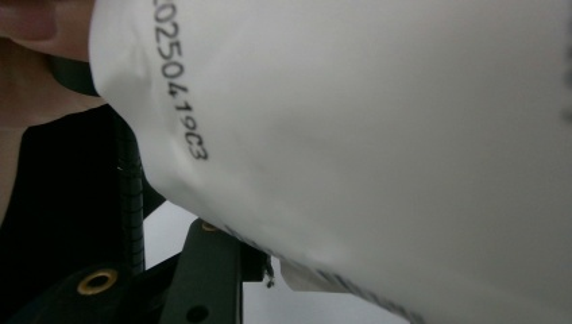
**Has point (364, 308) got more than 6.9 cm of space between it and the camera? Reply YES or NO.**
YES.

